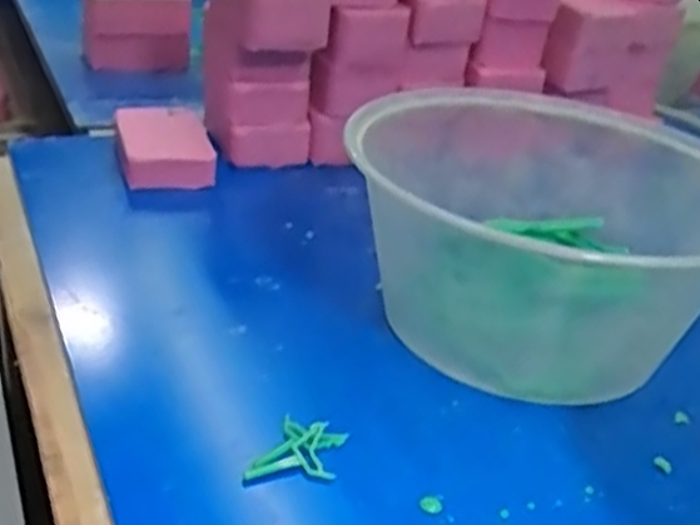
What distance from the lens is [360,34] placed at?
470mm

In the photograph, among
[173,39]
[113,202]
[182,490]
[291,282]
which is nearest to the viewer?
[182,490]

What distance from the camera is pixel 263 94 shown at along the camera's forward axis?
47.1 centimetres

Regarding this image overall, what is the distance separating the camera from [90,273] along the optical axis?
37.3 cm

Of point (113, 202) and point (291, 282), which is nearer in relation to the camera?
point (291, 282)

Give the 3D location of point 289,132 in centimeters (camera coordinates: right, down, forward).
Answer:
(-3.4, -7.3, 49.2)

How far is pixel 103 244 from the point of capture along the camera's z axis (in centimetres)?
39.8

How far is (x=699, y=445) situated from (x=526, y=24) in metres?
0.28

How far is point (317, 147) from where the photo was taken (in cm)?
50.5

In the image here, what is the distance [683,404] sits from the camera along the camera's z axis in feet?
1.11

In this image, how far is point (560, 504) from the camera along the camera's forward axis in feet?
0.93

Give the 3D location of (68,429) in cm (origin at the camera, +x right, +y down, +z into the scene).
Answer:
(-9.1, 5.4, 28.5)

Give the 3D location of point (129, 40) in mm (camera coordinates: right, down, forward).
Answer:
(-157, -158, 626)

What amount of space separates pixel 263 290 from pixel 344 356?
0.181 ft

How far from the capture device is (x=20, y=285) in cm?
36.4

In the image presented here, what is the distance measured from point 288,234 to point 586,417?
16.9 cm

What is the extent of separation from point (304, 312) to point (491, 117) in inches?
5.13

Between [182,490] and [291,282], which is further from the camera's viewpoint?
[291,282]

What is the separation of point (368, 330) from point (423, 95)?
116 millimetres

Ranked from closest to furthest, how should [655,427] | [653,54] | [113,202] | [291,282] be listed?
[655,427], [291,282], [113,202], [653,54]

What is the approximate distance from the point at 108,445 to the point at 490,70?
33.5cm

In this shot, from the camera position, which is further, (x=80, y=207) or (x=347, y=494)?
(x=80, y=207)

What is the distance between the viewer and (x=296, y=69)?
471 mm
